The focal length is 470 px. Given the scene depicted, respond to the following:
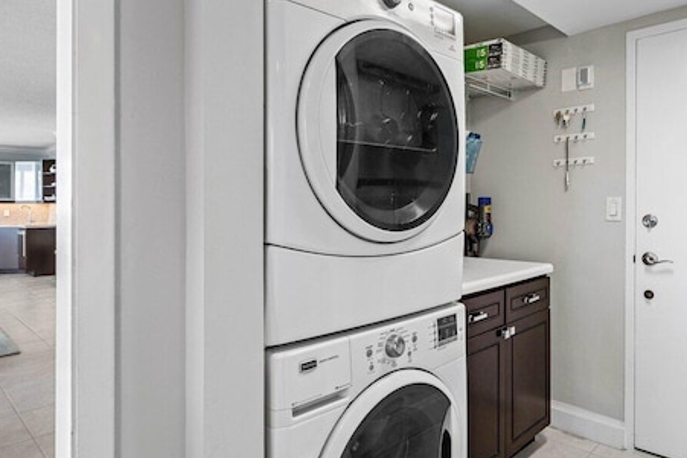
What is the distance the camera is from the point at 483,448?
1941 millimetres

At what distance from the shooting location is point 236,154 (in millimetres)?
1099

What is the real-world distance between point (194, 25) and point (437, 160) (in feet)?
2.65

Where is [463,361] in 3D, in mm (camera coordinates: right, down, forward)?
(429, 467, 1631)

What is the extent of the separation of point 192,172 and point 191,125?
0.36ft

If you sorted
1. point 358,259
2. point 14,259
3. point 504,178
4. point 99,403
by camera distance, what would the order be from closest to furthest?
point 99,403
point 358,259
point 504,178
point 14,259

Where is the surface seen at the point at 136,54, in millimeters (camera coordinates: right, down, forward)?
(-456, -393, 1085)

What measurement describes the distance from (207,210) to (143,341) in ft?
1.10

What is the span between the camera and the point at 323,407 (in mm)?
1225

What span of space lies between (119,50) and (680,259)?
250cm

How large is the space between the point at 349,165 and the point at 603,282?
1.91 m

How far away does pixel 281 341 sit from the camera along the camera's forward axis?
1174 millimetres

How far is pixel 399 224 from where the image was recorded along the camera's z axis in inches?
54.2

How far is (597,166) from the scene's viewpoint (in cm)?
244

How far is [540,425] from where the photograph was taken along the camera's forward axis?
235 cm

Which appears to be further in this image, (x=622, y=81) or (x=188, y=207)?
(x=622, y=81)

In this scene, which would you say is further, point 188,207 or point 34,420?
point 34,420

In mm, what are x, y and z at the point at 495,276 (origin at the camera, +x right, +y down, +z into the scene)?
(676, 207, 2011)

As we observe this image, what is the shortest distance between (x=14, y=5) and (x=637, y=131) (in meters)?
3.56

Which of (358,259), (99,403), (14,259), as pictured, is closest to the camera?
(99,403)

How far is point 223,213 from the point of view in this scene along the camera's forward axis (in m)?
1.08

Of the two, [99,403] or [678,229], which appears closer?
[99,403]

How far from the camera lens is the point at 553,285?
2.67 meters
